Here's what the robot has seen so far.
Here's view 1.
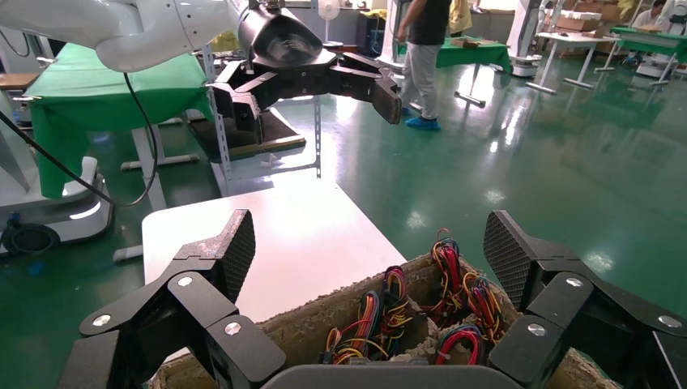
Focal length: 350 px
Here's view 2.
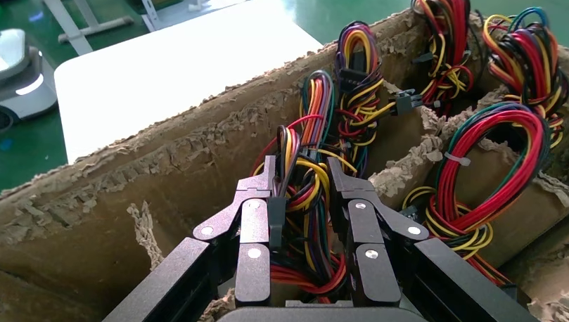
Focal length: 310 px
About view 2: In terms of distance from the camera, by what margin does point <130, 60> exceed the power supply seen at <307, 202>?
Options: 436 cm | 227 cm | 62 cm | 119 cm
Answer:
62 cm
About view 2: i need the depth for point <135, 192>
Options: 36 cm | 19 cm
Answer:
19 cm
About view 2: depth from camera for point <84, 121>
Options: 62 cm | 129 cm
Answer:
62 cm
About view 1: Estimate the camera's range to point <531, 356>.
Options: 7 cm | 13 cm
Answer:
7 cm
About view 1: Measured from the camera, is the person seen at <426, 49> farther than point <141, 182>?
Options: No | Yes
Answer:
Yes
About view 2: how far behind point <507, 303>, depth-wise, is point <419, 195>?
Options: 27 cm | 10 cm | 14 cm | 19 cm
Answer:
14 cm
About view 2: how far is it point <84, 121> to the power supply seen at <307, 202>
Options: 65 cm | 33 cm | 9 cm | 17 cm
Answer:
65 cm
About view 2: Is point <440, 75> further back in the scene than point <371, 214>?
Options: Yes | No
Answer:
Yes
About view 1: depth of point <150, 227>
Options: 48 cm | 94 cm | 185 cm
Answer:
94 cm
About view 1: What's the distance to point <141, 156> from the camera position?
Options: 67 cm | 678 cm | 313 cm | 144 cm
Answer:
144 cm
